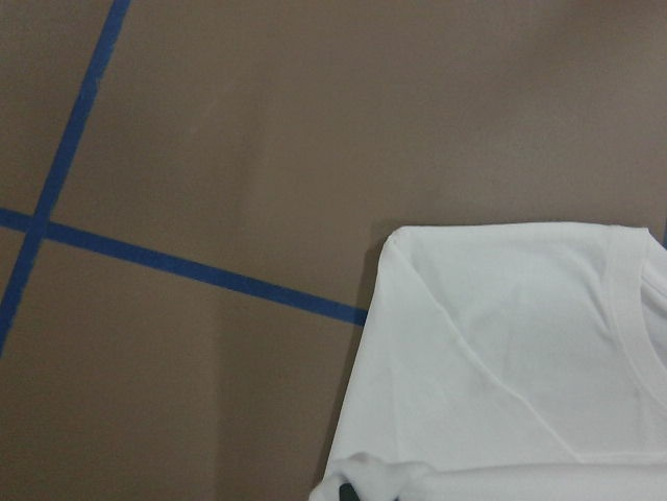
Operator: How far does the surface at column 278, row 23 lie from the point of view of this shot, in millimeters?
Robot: 313 mm
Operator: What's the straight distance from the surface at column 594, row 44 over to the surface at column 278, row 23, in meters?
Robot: 0.227 m
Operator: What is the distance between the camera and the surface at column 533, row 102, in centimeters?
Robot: 33.5 cm
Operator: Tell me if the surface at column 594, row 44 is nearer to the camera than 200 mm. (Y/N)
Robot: N
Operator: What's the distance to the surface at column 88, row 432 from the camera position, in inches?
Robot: 10.6 in
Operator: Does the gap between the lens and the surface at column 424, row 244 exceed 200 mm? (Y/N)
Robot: Y
